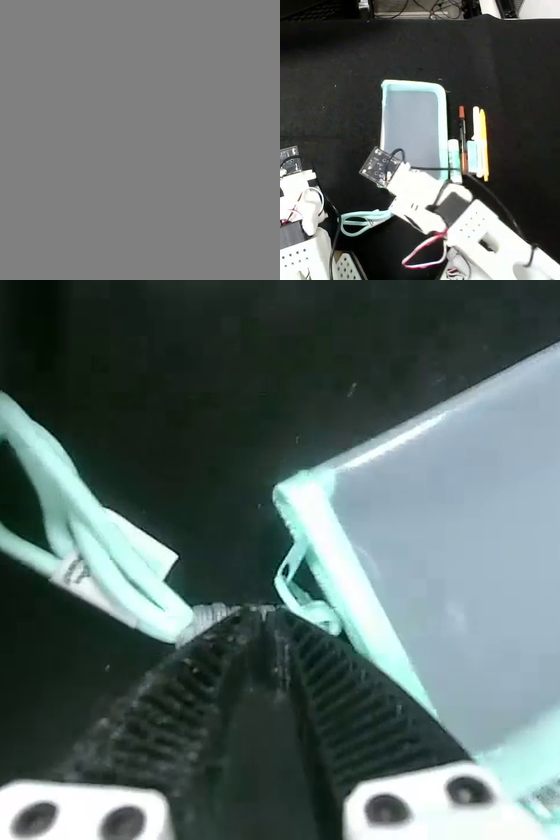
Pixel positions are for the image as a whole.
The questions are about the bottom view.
<question>From the spot at pixel (x=145, y=361), how far is the spot at pixel (x=182, y=498) in centimetres? Just the number.</question>
<answer>4.7</answer>
<question>From the spot at pixel (x=154, y=687), how far is the spot at pixel (x=265, y=524) in centimetres? Just the number.</question>
<answer>9.7</answer>
<question>From the spot at pixel (x=321, y=317), how far is the spot at pixel (x=414, y=588) in centimetres? Just the number.</question>
<answer>9.7</answer>
<question>distance camera the spot at pixel (x=265, y=524)
(Unit: centimetres) Just the number.</question>
<answer>18.1</answer>
<question>How far is the spot at pixel (x=321, y=317) from me, looking through this camera in centimetres? Just the number.</question>
<answer>17.8</answer>
<question>Please report the distance between the lens and the spot at pixel (x=145, y=361). (Unit: centimetres) Just the number.</question>
<answer>17.9</answer>
<question>The spot at pixel (x=414, y=588) and the spot at pixel (x=154, y=687): which is further from the camera?</question>
<answer>spot at pixel (x=414, y=588)</answer>
<question>Along the viewing direction, how far away is the spot at pixel (x=182, y=498) in centimetres? Just the number.</question>
<answer>17.9</answer>
